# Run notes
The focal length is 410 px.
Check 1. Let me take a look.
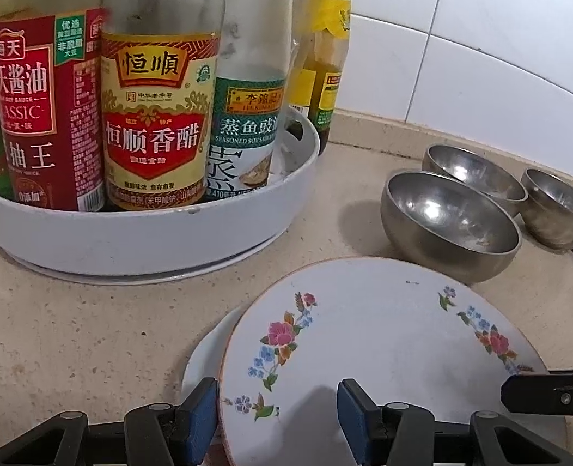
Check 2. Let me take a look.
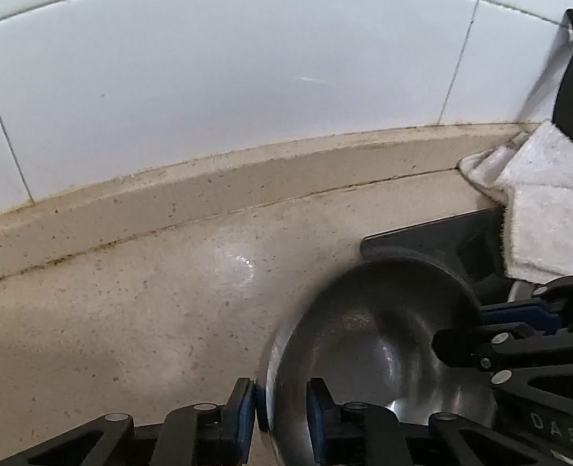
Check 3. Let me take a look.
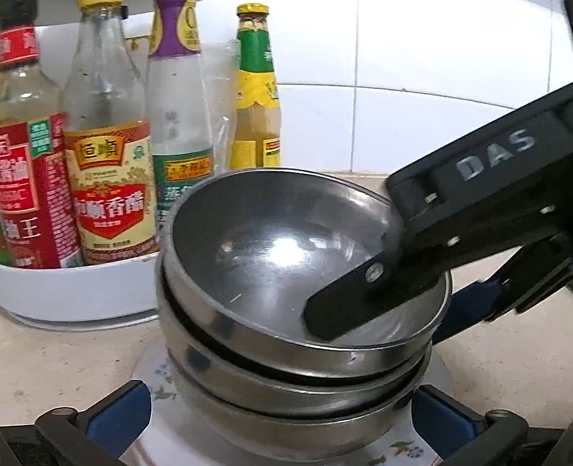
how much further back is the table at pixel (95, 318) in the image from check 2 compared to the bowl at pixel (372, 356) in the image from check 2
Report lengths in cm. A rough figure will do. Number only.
5

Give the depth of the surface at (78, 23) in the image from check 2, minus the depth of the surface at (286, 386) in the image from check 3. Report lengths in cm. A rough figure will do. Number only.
6

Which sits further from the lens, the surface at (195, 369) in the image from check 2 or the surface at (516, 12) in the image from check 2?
surface at (516, 12) in the image from check 2

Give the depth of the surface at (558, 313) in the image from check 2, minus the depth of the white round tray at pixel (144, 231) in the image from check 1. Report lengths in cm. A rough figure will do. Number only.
-9

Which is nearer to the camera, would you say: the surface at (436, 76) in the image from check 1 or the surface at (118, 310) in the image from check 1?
surface at (118, 310) in the image from check 1

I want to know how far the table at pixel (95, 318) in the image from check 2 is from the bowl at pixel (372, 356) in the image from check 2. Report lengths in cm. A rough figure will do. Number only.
17

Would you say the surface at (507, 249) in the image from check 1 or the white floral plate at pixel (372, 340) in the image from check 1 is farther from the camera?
surface at (507, 249) in the image from check 1

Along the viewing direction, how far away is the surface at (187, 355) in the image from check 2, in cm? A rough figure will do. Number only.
22

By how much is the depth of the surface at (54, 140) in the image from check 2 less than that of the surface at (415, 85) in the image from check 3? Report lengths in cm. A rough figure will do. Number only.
33

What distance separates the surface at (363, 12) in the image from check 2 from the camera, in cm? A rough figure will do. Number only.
24

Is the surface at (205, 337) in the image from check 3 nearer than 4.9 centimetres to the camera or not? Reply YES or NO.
NO

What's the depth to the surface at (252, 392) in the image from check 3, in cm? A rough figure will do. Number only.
11

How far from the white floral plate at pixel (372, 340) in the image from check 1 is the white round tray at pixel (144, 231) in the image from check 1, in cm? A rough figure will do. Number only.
14

